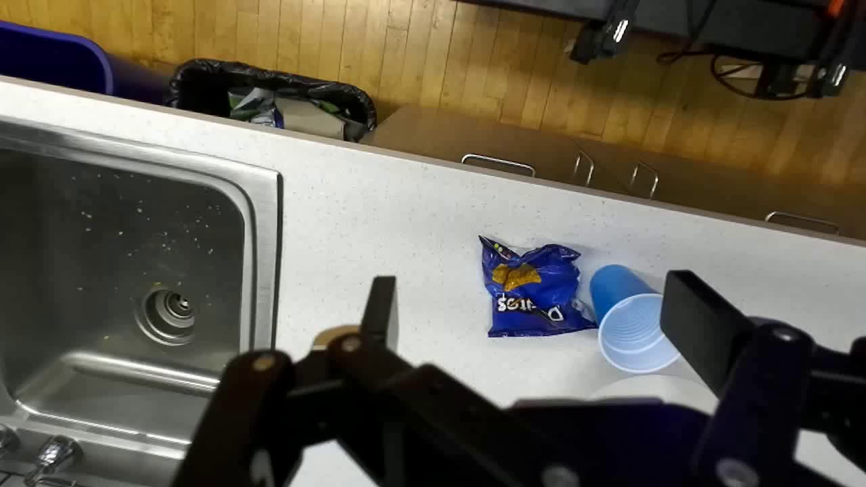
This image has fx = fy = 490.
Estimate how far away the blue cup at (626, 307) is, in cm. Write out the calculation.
Actual size ≈ 13.0 cm
Edges: (613, 265), (646, 373)
Size in the image = √((646 − 613)² + (373 − 265)²) = 113 px
Distance = focal length × actual size / size in the image = 490 × 13.0 / 113 = 56.4 cm
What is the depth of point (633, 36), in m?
0.47
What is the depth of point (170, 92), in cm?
95.0
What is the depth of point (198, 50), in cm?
138.2
